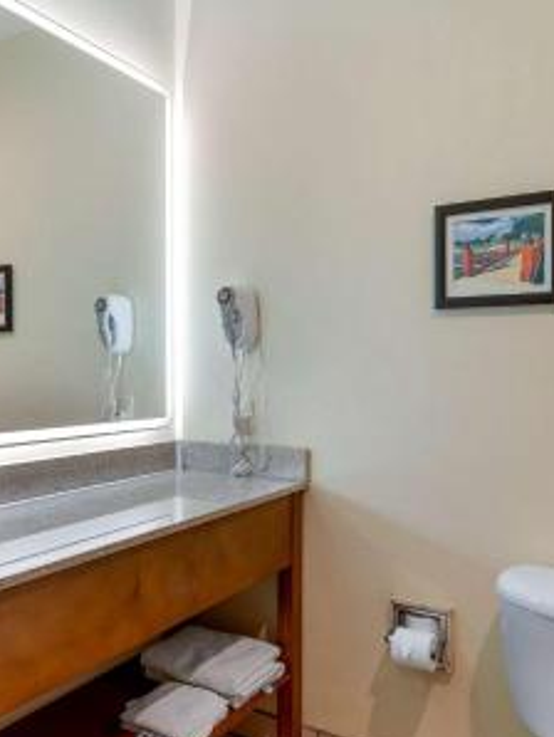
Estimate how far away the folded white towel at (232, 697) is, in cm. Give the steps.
Edge pixels: (159, 680), (283, 662)
Actual size ≈ 33.4 cm
Size in the image = √((283 - 159)² + (680 - 662)²) = 125 px
Focal length ≈ 650 px
Distance from the camera = focal length × actual size / size in the image = 650 × 33.4 / 125 = 173.7 cm
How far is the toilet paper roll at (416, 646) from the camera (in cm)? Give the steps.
Edge pixels: (389, 648), (437, 648)
Actual size ≈ 12.1 cm
Size in the image = 437 - 389 = 48 px
Distance from the camera = focal length × actual size / size in the image = 650 × 12.1 / 48 = 163.9 cm
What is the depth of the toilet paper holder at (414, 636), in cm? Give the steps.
Edge pixels: (420, 603), (420, 671)
Actual size ≈ 17.3 cm
Size in the image = 671 - 603 = 68 px
Distance from the camera = focal length × actual size / size in the image = 650 × 17.3 / 68 = 165.4 cm
